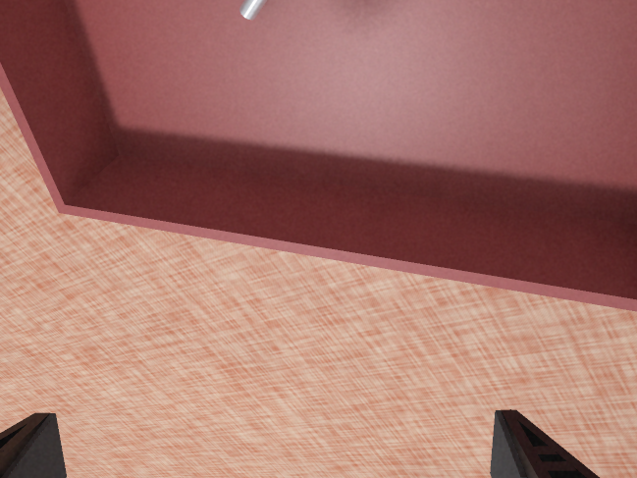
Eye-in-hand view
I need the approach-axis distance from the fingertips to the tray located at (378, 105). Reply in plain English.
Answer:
The forward offset of the tray located at (378, 105) from the gripper's fingertips along the gripper's axis is 8.5 cm.
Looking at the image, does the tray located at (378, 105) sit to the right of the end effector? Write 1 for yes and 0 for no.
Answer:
1
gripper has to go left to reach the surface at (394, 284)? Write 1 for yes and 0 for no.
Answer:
0
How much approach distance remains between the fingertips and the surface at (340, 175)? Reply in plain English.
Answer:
The along-axis distance from the fingertips to the surface at (340, 175) works out to 10.0 cm.
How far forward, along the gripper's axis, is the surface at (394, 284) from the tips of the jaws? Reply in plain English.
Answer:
Ignoring sideways offset, the surface at (394, 284) is ahead of the fingertips along the gripper's pointing direction by 11.6 cm.
